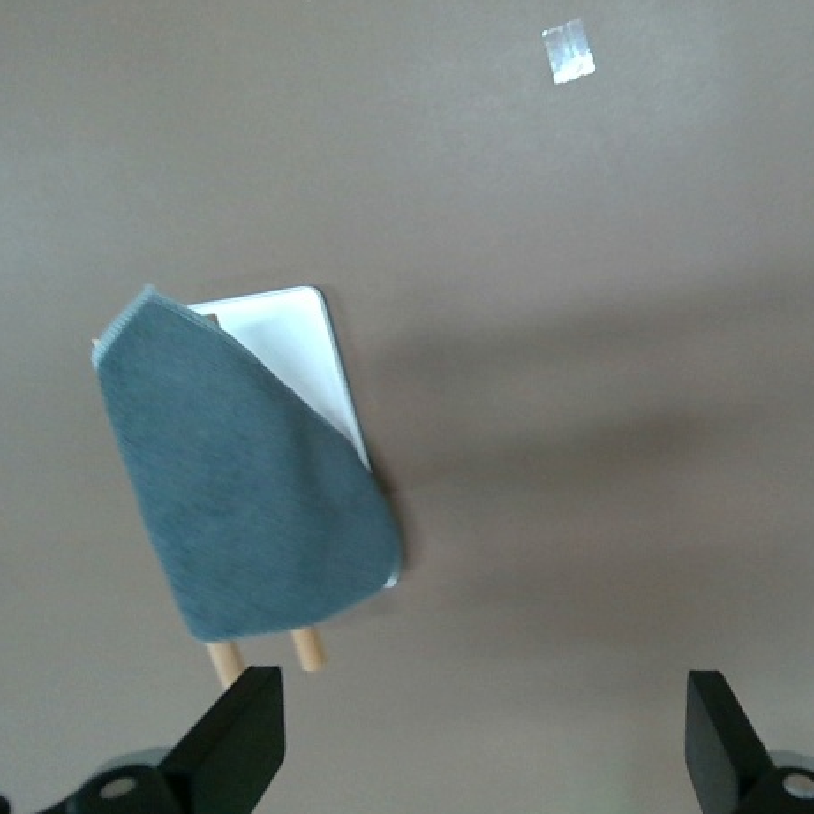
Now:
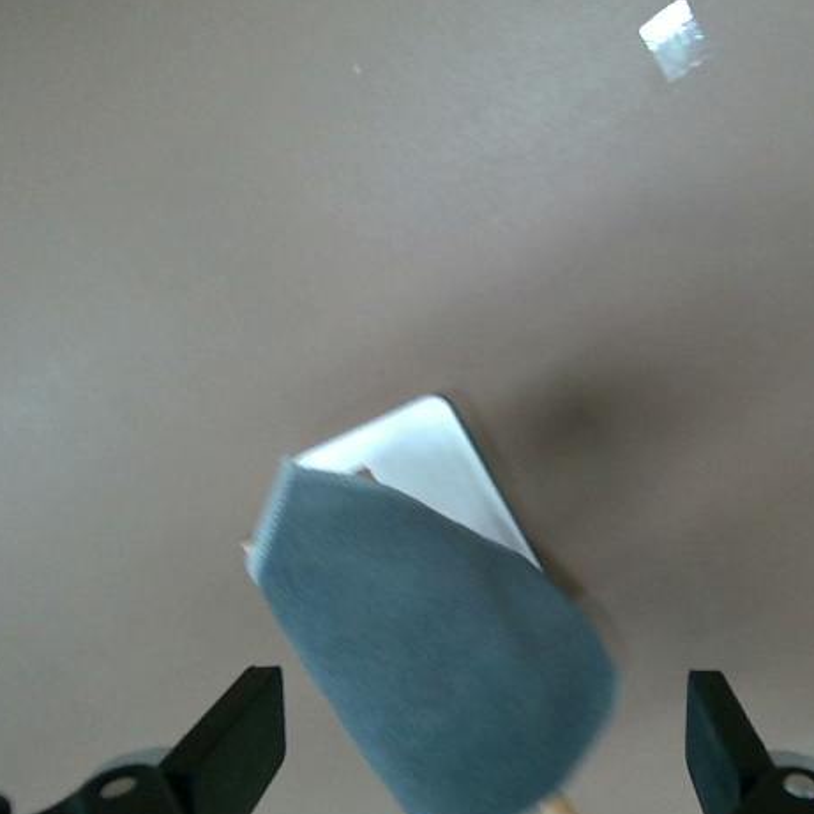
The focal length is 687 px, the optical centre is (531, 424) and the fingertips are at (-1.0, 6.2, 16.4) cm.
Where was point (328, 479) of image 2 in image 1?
[175, 308]
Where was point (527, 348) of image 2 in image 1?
[396, 270]
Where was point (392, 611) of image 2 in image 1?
[202, 431]
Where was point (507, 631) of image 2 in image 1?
[301, 483]
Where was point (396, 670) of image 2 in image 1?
[192, 477]
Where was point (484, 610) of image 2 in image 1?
[284, 458]
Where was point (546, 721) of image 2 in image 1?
[314, 567]
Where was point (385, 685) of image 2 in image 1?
[180, 487]
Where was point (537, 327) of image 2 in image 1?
[409, 255]
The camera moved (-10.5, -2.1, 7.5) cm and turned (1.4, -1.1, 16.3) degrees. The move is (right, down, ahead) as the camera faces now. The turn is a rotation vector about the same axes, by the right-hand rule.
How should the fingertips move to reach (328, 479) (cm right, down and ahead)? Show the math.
Match in image 1: (175, 308)
Lens distortion: small
With the camera's turn undone = (175, 308) rotated by (-1.4, 1.1, -16.3) degrees = (177, 427)
Parallax in x = 177 - 328 = -151 px
Pixels from centre = 177 - 531 = -354 px
Depth = (focal length * move right - pixels from centre * move ahead) / parallax = (687 * (-10.5) - (-354) * 7.5) / (-151) = (-7213.5 - (-2655)) / (-151) = -4558.5 / (-151) = 30.2 cm
Right of the camera = (x - centre x) * depth / focal length = (328 - 531) * 30.2 / 687 = -8.9 cm
Down from the camera = (y - centre y) * depth / focal length = (479 - 424) * 30.2 / 687 = 2.4 cm
From the fingertips = (right, down, depth) - fingertips = (-8.9, 2.4, 30.2) - (-1.0, 6.2, 16.4) = (-7.9, -3.8, 13.8) cm
Between the fingers? no
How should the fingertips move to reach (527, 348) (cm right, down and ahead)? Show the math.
Match in image 1: (396, 270)
Lens distortion: small
With the camera's turn undone = (396, 270) rotated by (-1.4, 1.1, -16.3) degrees = (375, 330)
Parallax in x = 375 - 527 = -152 px
Pixels from centre = 375 - 531 = -156 px
Depth = (focal length * move right - pixels from centre * move ahead) / parallax = (687 * (-10.5) - (-156) * 7.5) / (-152) = (-7213.5 - (-1170)) / (-152) = -6043.5 / (-152) = 39.8 cm
Right of the camera = (x - centre x) * depth / focal length = (527 - 531) * 39.8 / 687 = -0.2 cm
Down from the camera = (y - centre y) * depth / focal length = (348 - 424) * 39.8 / 687 = -4.4 cm
From the fingertips = (right, down, depth) - fingertips = (-0.2, -4.4, 39.8) - (-1.0, 6.2, 16.4) = (0.8, -10.6, 23.4) cm
Between the fingers? no
